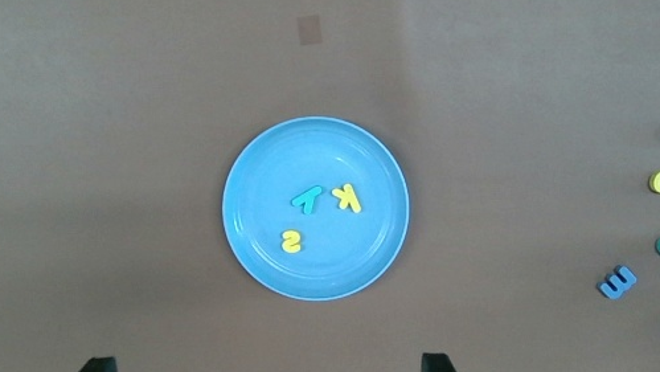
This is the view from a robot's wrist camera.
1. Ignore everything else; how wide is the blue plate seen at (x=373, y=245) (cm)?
19.9
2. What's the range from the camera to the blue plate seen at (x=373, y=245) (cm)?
56.1
